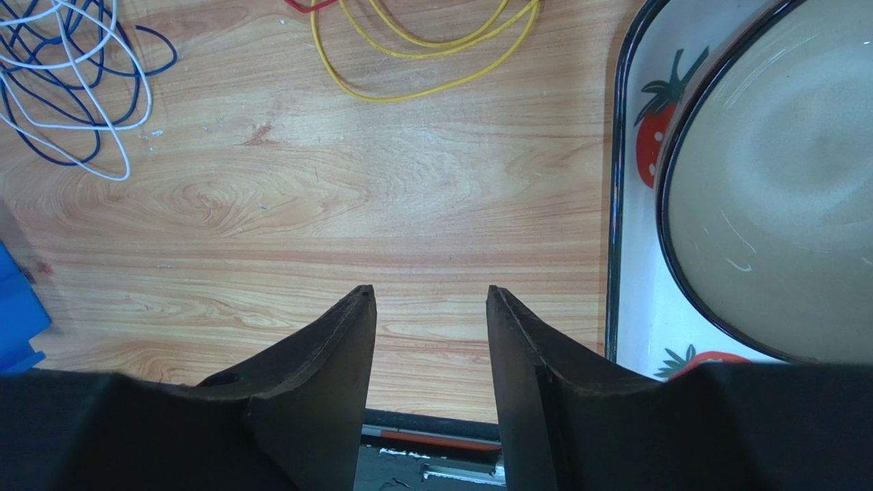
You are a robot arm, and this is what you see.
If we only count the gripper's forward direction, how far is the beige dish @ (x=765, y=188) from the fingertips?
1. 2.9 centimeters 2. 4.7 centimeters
2.
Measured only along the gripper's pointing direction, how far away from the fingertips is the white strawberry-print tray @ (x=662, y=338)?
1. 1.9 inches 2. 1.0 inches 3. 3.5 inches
2.
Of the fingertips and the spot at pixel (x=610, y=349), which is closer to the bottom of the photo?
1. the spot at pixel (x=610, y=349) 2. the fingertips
1.
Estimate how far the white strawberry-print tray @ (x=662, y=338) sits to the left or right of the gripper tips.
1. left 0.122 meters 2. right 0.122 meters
2.
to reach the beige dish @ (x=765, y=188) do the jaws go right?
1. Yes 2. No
1.
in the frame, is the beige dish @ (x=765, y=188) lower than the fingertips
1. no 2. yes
1.
